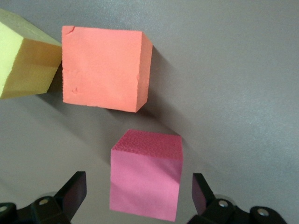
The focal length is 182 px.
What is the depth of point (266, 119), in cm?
18.4
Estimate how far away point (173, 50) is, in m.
0.183
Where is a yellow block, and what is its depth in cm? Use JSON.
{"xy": [21, 65], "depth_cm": 15.4}
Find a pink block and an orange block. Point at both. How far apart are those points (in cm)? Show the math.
Pink block: pixel (146, 180), depth ≈ 15.0 cm
Orange block: pixel (105, 70), depth ≈ 13.6 cm
Gap across the image ≈ 9.3 cm
Depth gap = 15.0 - 13.6 = 1.4 cm
Distance = √(gap across the image² + depth gap²) = √(9.3² + 1.4²) = 9.4 cm
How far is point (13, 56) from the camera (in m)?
0.144
